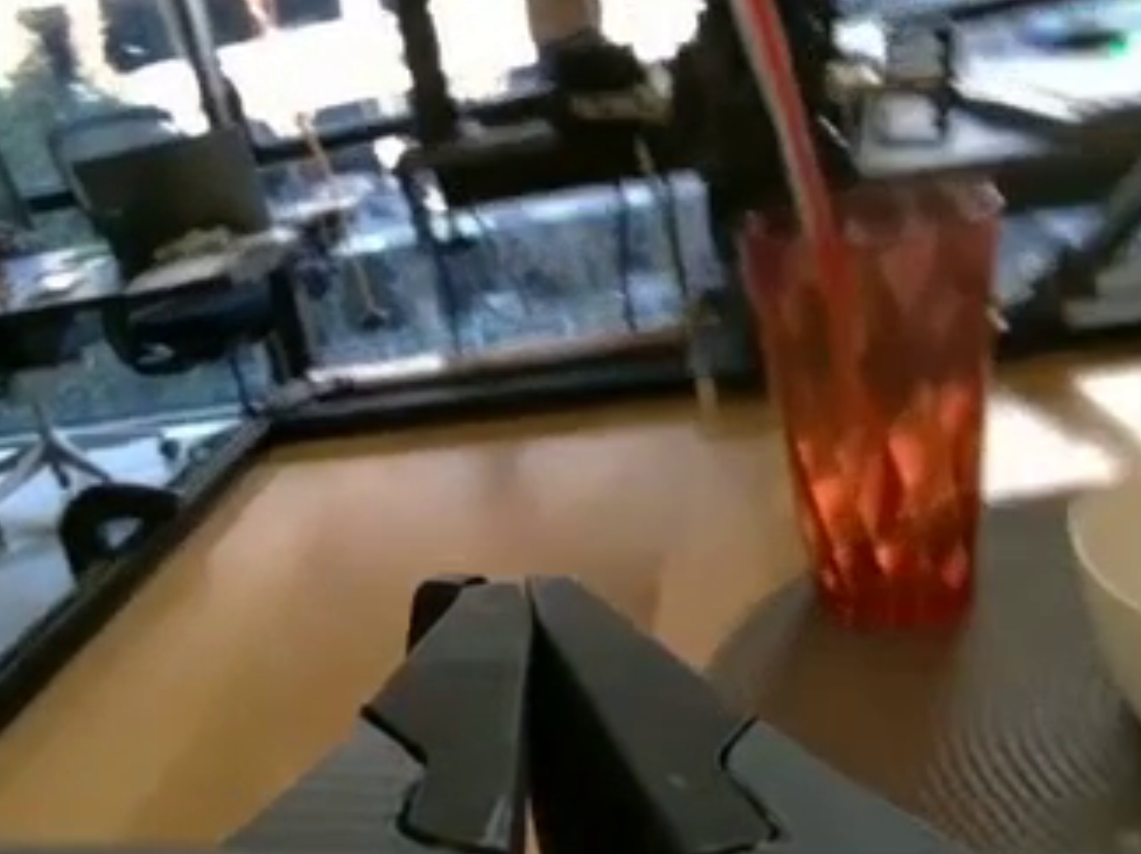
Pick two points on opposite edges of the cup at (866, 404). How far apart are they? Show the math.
Actual span ≈ 7.5 cm
Opposite edges: (775, 404), (985, 404)
Apparent span = 985 - 775 = 210 px
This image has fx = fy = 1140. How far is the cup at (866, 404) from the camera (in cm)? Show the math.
Distance from the camera = focal length × actual span / apparent span = 1140 × 7.5 / 210 = 40.7 cm
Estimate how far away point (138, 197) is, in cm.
241.7
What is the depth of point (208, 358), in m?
2.915
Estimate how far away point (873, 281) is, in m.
0.397
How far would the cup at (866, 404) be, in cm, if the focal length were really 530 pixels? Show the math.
Distance from the camera = focal length × actual span / apparent span = 530 × 7.5 / 210 = 18.9 cm
